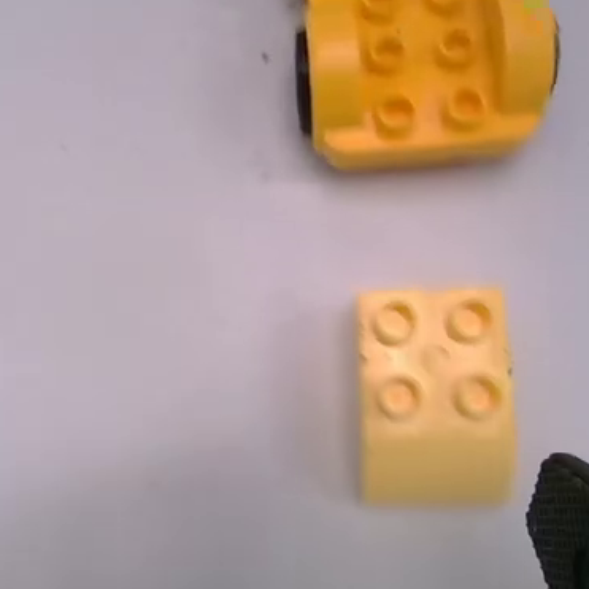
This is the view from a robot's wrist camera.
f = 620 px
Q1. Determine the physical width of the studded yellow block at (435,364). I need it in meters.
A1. 0.031 m

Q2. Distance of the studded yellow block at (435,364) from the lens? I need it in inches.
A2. 5.2 in

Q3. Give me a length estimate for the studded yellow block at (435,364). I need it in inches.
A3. 1.8 in

